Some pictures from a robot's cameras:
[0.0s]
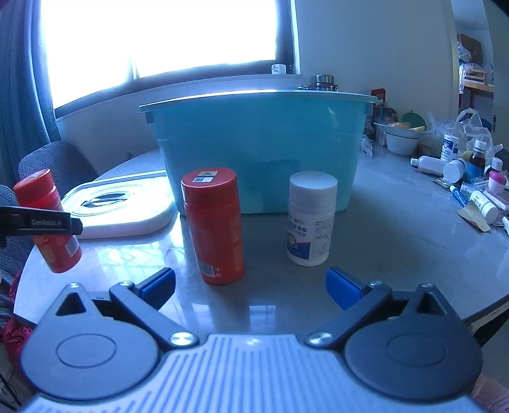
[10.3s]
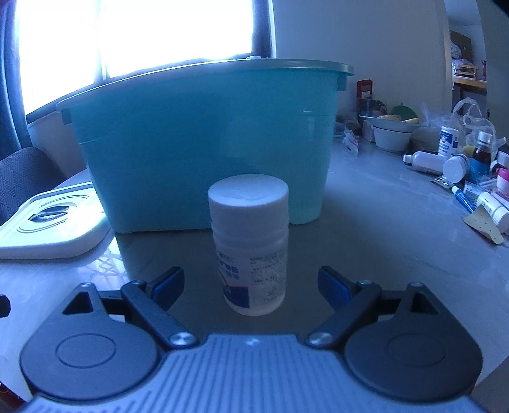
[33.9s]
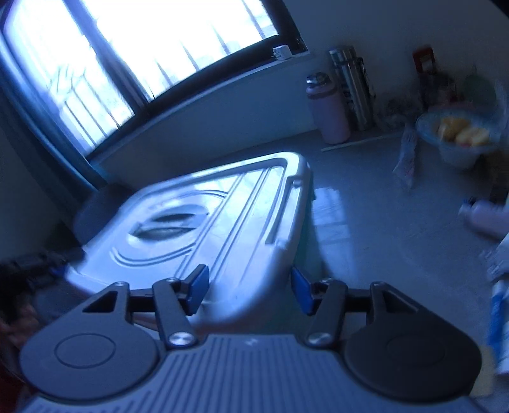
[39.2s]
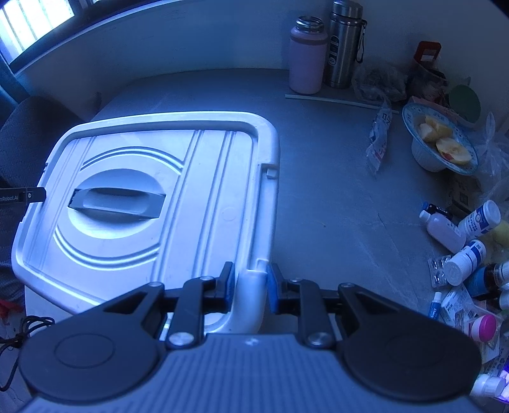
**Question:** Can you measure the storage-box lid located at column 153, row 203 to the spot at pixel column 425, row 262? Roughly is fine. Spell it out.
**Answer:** four hundred eight millimetres

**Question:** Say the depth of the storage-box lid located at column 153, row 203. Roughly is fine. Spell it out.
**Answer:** one hundred seventy-six millimetres

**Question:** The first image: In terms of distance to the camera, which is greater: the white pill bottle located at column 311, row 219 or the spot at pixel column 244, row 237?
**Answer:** the spot at pixel column 244, row 237

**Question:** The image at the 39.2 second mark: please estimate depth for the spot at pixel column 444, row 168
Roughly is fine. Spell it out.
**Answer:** three hundred fifty-six millimetres

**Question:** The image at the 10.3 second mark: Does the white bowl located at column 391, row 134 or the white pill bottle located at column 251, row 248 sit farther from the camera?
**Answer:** the white bowl

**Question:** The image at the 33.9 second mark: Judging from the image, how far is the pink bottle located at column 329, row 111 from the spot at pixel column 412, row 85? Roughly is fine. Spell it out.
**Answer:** two hundred seventy-seven millimetres

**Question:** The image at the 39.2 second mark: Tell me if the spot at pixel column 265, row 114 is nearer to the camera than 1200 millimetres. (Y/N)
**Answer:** Y

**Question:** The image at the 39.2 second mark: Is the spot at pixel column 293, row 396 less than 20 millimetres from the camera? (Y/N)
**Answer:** N

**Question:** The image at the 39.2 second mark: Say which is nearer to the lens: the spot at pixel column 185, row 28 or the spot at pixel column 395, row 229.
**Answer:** the spot at pixel column 395, row 229

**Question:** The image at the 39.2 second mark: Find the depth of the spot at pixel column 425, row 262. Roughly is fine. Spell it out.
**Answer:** three hundred eighteen millimetres

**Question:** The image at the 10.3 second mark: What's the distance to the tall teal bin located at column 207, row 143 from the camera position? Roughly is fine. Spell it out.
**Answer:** two hundred millimetres

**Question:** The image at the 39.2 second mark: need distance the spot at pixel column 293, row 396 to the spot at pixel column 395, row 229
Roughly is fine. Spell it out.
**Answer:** three hundred eighty-nine millimetres

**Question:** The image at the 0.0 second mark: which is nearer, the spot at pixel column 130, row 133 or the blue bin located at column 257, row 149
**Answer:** the blue bin located at column 257, row 149

